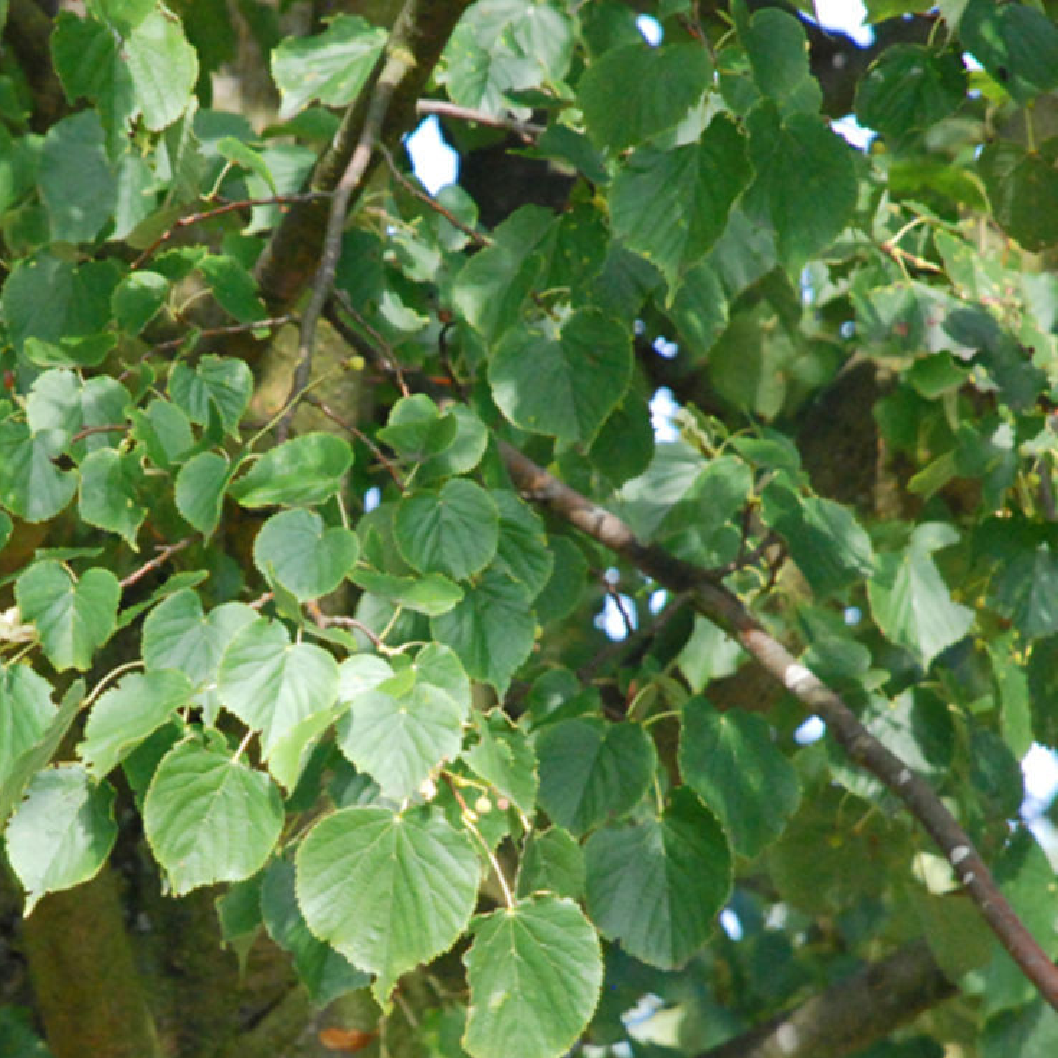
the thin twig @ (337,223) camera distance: 96.2 cm
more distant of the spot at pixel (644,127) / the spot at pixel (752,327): The spot at pixel (752,327)
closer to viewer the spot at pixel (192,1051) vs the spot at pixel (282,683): The spot at pixel (282,683)
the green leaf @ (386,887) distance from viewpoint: 82.5 cm
